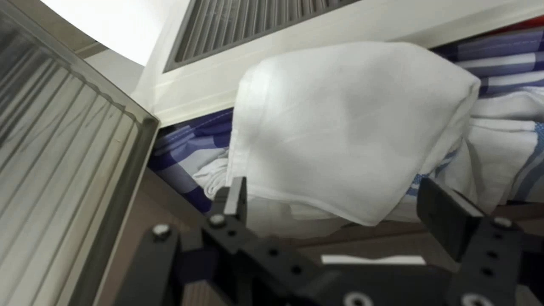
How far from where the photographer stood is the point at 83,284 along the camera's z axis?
191 millimetres

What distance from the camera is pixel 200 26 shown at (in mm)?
364

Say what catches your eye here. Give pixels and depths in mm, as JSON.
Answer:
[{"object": "ribbed door pane", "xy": [63, 169], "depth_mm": 208}]

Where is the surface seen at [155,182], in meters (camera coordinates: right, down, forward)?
(-0.118, 0.029, 0.317)

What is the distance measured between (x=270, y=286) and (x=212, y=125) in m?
0.209

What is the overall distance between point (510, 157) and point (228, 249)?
0.807 ft

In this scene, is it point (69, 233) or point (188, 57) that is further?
point (188, 57)

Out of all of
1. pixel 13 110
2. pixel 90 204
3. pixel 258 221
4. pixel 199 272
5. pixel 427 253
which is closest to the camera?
pixel 199 272

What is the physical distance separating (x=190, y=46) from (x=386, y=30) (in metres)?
0.214

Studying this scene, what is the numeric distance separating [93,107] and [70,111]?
0.060 ft

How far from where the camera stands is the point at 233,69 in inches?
10.64

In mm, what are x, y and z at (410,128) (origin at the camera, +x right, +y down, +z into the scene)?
(94, -17, 210)

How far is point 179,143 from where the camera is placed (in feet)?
0.950

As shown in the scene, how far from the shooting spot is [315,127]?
0.757 ft

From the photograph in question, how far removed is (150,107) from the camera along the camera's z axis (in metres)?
0.293

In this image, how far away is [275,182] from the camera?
0.263m

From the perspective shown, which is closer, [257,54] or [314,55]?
[314,55]

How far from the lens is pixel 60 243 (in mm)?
192
